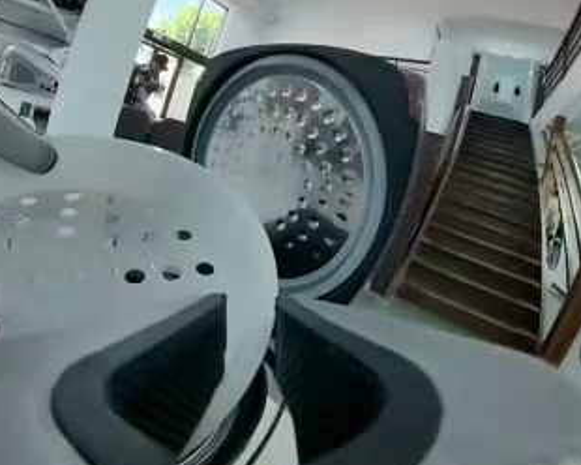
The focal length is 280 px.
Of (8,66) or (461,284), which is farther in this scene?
(461,284)

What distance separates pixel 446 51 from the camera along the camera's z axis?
2.002 meters

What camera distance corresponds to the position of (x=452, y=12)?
13.712 feet

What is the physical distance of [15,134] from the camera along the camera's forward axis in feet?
0.397

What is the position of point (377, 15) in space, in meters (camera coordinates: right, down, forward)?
(2.039, -4.449, 4.811)

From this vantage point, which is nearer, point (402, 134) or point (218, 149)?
point (402, 134)

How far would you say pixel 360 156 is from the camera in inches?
8.03

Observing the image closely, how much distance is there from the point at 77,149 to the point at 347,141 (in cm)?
19.7

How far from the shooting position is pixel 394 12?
4634 millimetres

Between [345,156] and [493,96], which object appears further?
[493,96]

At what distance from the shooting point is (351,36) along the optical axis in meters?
5.253

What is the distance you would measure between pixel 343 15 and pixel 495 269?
5826 millimetres

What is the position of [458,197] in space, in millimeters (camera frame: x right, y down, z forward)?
(1891, -309, 3013)

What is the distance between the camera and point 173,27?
15.444 ft

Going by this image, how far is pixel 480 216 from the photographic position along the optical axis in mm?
2798

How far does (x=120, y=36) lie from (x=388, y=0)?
6.145m

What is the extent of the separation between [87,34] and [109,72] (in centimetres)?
18.5
